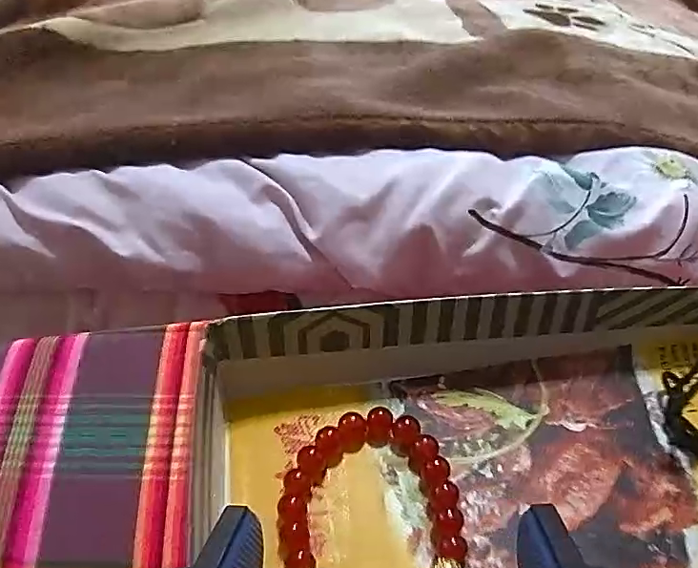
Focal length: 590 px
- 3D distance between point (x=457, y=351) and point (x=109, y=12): 23.7 inches
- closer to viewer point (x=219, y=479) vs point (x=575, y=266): point (x=219, y=479)
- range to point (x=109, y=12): 23.3 inches
